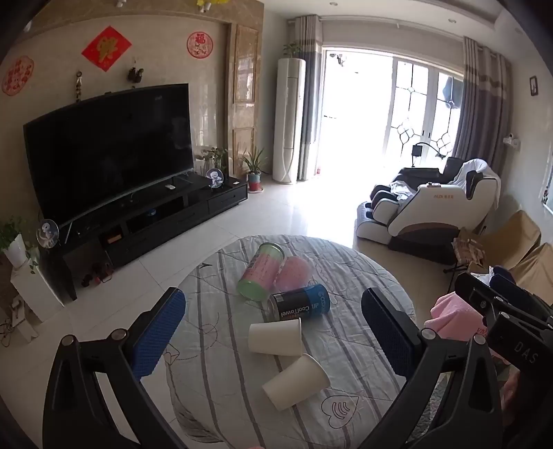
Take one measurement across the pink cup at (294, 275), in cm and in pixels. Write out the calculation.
True span ≈ 6.7 cm
Opposite edges: (281, 270), (308, 282)
Apparent span = √((308 - 281)² + (282 - 270)²) = 30 px
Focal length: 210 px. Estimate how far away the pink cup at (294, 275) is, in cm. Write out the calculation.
Distance = focal length · true span / apparent span = 210 · 6.7 / 30 = 46.9 cm
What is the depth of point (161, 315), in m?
0.083
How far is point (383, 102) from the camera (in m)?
2.401
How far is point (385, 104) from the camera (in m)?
2.262
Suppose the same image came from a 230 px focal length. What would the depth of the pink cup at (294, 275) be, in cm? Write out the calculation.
Distance = focal length · true span / apparent span = 230 · 6.7 / 30 = 51.4 cm
